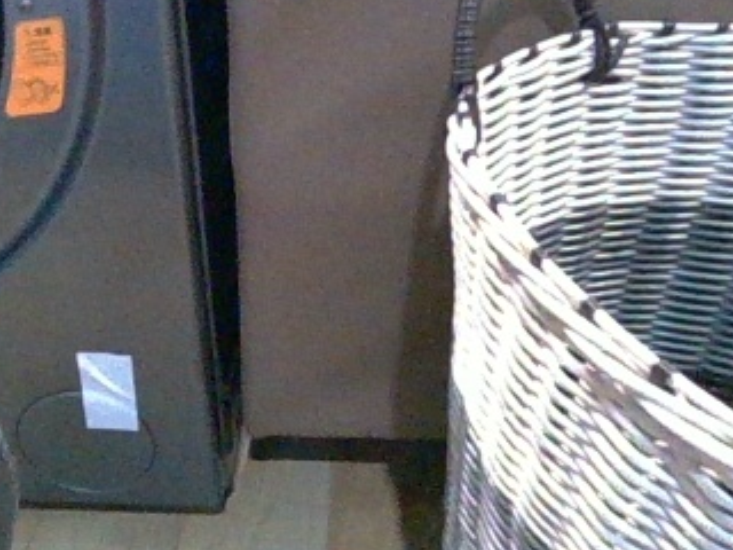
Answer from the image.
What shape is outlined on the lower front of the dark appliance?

There is a rounded, oval outline on its lower front.

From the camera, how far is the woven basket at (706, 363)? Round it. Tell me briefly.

0.70 metres from the camera.

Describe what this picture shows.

A large woven basket with dark handles stands on the right, across from a dark machine on the left, with a plain brownish wall behind them.

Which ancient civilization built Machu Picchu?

Machu Picchu was built by the Inca.

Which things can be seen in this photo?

A woven basket, a dark appliance with an orange sticker and a pale label, a wall with a dark baseboard, and a light floor.

